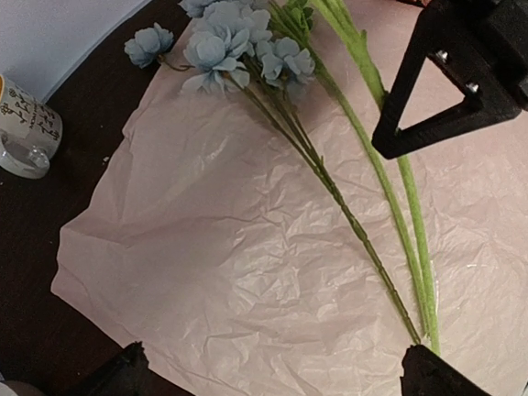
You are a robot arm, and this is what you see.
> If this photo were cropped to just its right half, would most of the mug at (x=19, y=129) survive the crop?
no
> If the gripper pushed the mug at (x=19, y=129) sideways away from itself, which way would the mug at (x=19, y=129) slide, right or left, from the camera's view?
left
